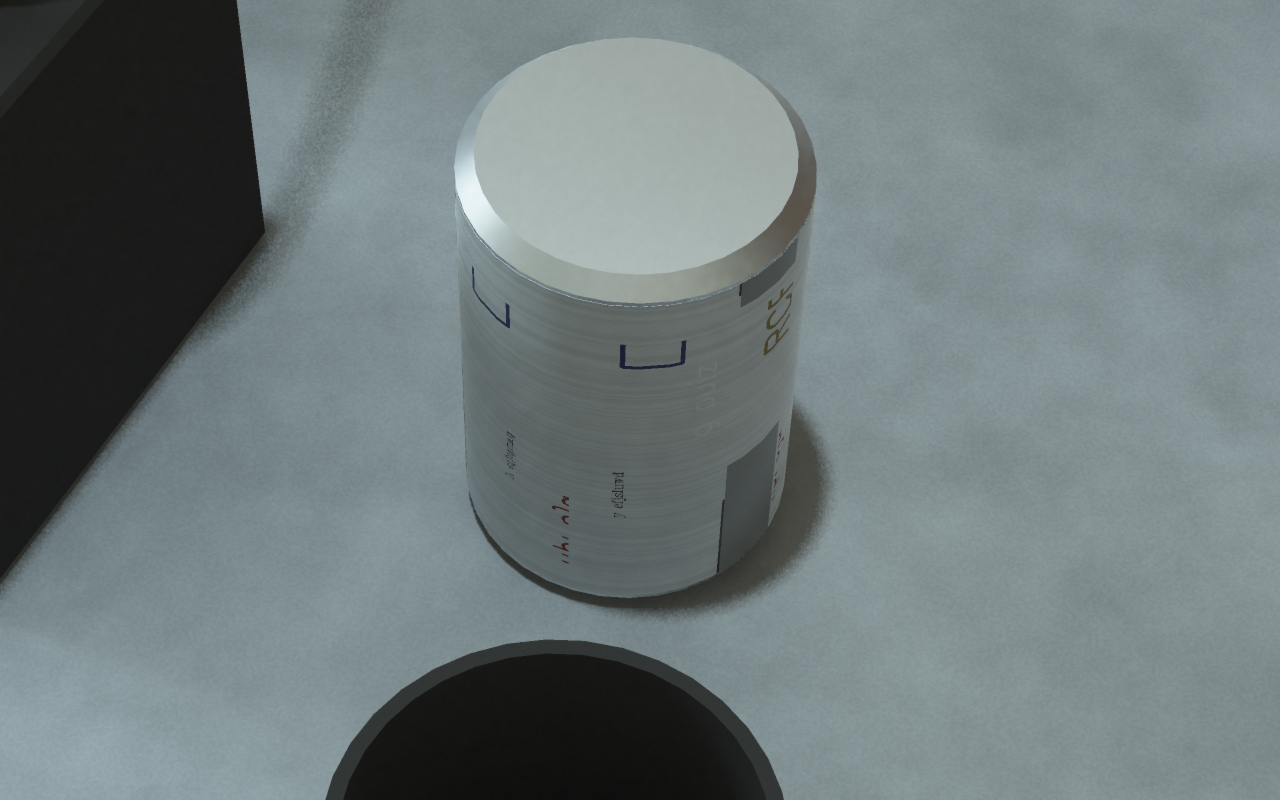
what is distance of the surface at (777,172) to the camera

557 millimetres

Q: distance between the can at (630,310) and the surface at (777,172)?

44 millimetres

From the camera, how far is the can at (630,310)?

542 millimetres

